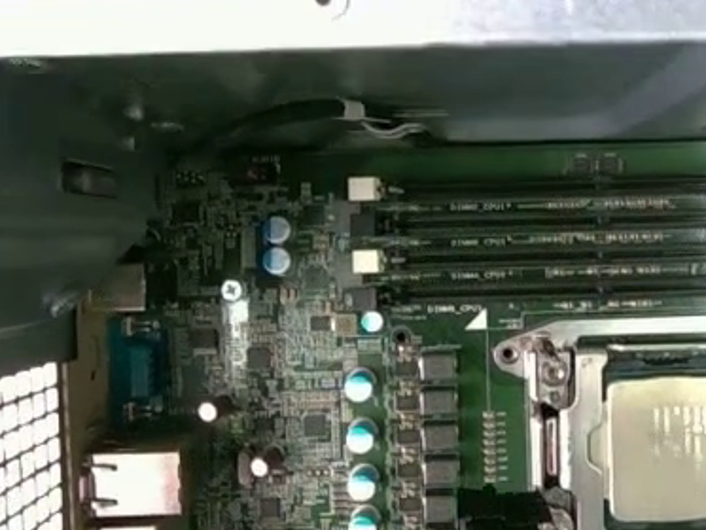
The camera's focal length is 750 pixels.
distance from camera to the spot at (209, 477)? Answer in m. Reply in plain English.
0.232 m.
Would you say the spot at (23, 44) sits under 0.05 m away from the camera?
No.
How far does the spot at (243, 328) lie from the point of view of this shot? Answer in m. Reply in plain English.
Around 0.231 m.
